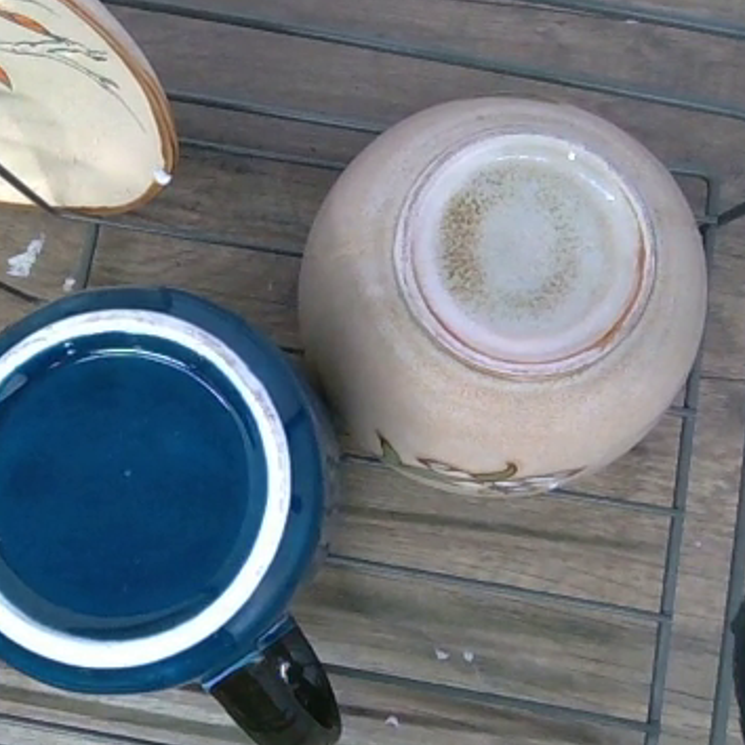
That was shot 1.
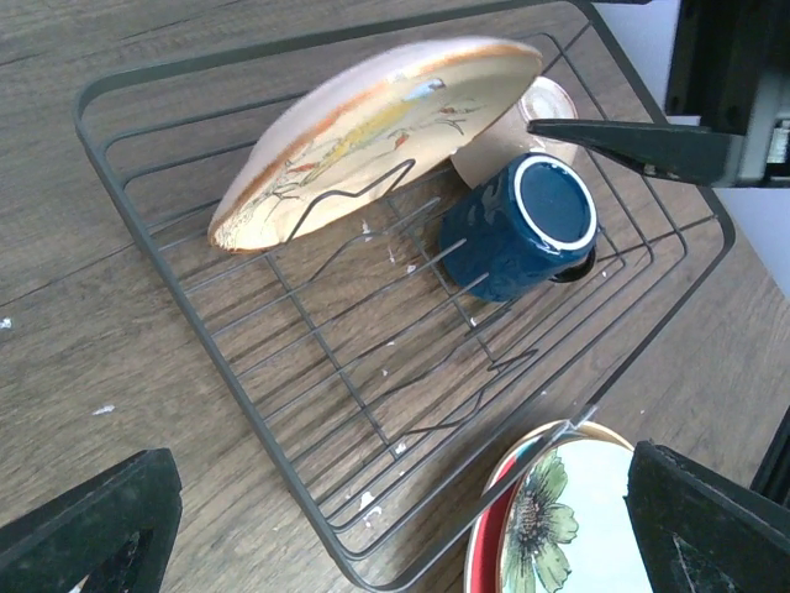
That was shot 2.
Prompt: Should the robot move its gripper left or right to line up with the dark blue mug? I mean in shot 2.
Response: Right

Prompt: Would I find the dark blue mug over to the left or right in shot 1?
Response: Left

